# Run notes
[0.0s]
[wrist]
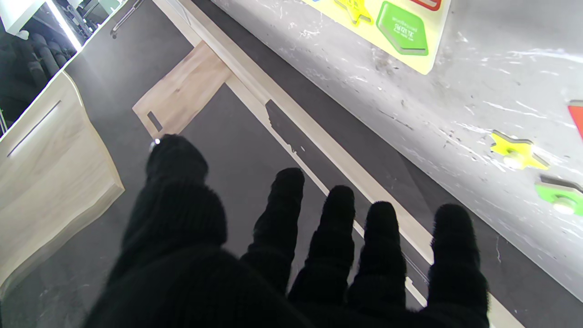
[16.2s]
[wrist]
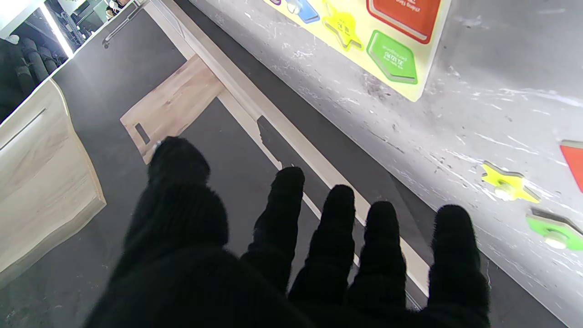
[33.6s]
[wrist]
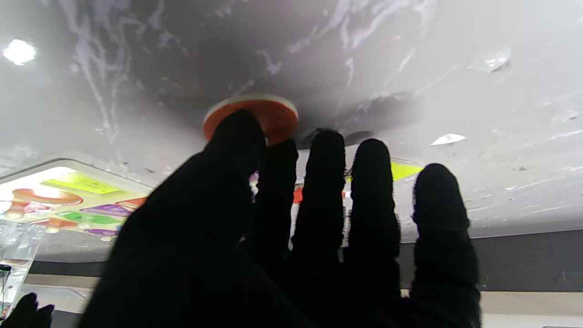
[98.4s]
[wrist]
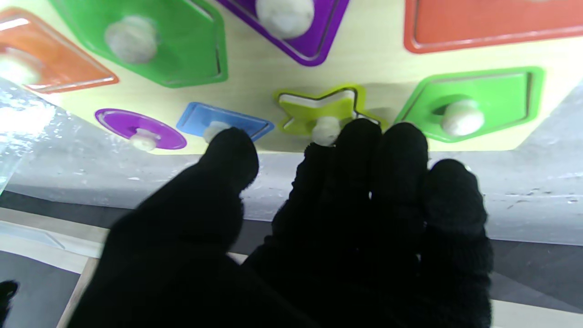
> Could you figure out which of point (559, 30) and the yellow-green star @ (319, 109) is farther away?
the yellow-green star @ (319, 109)
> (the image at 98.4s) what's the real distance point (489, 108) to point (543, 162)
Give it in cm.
around 8.3 cm
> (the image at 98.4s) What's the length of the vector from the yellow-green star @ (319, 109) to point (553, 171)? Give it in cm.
around 15.1 cm
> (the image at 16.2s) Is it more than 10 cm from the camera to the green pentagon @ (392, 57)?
yes
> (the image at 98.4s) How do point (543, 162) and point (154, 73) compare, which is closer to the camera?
point (154, 73)
